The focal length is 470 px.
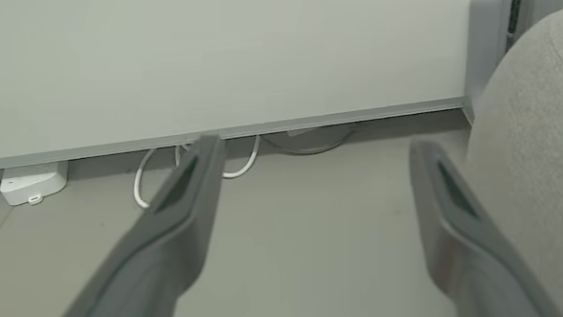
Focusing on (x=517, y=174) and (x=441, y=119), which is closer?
(x=517, y=174)

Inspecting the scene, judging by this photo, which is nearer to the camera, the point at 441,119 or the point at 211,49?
the point at 211,49

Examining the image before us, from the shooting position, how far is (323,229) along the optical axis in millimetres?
631

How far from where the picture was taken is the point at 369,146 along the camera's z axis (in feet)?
2.407

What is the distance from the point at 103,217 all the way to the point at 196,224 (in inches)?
27.13

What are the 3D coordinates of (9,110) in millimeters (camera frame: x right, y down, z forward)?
(-383, -68, 680)

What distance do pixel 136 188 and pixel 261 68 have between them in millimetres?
290

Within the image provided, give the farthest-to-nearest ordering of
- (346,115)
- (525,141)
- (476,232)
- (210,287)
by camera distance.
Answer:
1. (346,115)
2. (210,287)
3. (525,141)
4. (476,232)

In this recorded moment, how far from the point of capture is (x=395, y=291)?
21.48 inches

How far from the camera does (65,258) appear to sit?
0.678m

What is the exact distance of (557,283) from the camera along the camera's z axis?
22.8cm

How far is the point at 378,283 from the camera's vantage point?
1.829 ft

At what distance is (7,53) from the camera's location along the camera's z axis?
61.5cm

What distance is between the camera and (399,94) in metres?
0.654

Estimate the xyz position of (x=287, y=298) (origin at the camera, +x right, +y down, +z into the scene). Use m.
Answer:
(0.008, 0.165, 0.566)

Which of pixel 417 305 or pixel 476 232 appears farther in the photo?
pixel 417 305

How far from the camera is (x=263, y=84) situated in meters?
0.645

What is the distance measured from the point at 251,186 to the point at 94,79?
26.5 centimetres

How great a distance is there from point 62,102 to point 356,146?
433 millimetres

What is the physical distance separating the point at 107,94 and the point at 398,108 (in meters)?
0.411

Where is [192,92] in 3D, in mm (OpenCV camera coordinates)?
(-123, -92, 655)

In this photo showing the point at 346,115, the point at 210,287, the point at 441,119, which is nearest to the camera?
the point at 210,287

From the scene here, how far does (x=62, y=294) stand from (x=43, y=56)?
1.010ft
